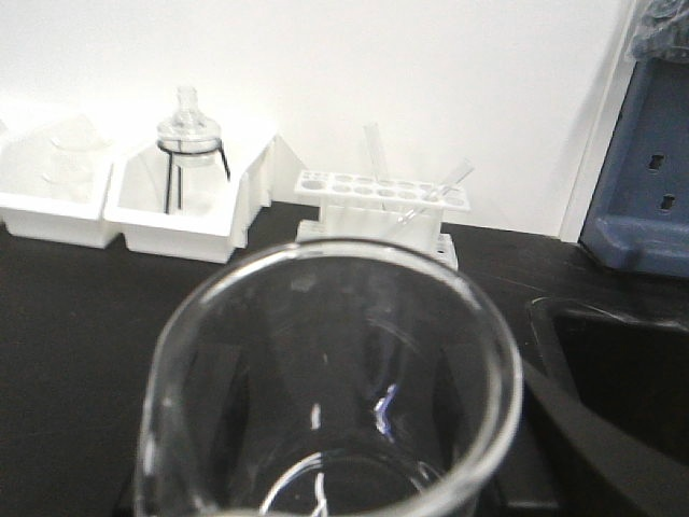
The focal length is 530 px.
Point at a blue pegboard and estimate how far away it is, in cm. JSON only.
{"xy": [637, 220], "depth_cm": 76.7}
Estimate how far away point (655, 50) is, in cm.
61.6
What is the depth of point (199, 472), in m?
0.094
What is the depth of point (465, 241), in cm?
79.1
